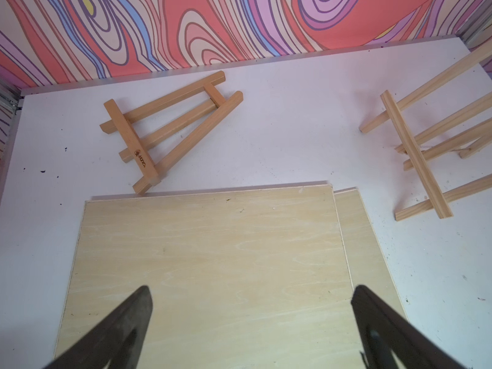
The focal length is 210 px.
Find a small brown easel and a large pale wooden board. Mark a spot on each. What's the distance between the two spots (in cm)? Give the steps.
Small brown easel: at (122, 121), depth ≈ 38.7 cm
Large pale wooden board: at (239, 260), depth ≈ 35.2 cm
Gap in the image plane ≈ 32.1 cm
Depth gap = 38.7 − 35.2 = 3.5 cm
Total distance = √(gap in the image plane² + depth gap²) = √(32.1² + 3.5²) = 32.3 cm
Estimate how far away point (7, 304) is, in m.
0.322
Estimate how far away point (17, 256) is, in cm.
34.7
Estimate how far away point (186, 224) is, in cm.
37.0
